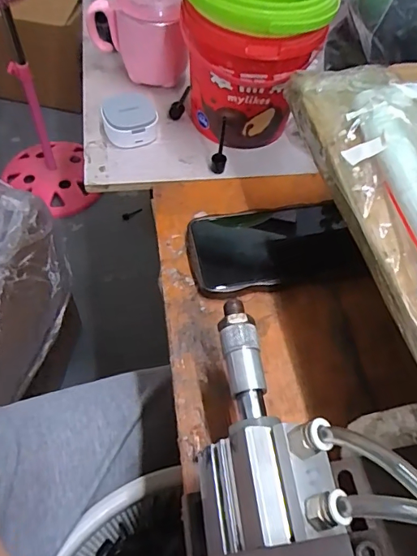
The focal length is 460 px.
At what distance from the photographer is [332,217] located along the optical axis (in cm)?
56.3

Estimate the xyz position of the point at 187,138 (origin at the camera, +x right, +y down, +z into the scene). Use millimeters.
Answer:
(-22, -149, 482)

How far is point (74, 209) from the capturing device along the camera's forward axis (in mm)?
1339

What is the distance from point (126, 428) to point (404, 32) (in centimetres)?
44.3

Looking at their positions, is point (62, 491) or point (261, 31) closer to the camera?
point (261, 31)

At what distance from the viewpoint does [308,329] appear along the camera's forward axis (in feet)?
1.19

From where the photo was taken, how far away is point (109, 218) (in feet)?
4.29

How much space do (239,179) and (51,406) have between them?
0.30 metres

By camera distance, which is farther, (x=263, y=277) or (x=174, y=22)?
(x=174, y=22)

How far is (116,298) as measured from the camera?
4.000 feet

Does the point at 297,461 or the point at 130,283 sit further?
the point at 130,283

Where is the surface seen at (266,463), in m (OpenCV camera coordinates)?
(0.028, 0.090, 0.226)

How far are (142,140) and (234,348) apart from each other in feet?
0.92

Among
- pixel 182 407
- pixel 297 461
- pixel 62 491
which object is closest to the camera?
pixel 297 461

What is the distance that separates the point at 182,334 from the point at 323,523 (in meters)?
0.18

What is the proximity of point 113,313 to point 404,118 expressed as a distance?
1.02m

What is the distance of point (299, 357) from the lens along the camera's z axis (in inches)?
13.97

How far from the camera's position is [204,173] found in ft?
1.49

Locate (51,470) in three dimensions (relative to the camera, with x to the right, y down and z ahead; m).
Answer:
(-0.146, 0.179, 0.434)

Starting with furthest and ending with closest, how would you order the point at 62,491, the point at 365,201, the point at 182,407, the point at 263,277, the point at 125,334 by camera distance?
the point at 125,334, the point at 62,491, the point at 263,277, the point at 182,407, the point at 365,201

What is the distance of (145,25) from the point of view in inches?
17.72

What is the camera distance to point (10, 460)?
1.402 ft

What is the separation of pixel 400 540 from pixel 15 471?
0.33 metres
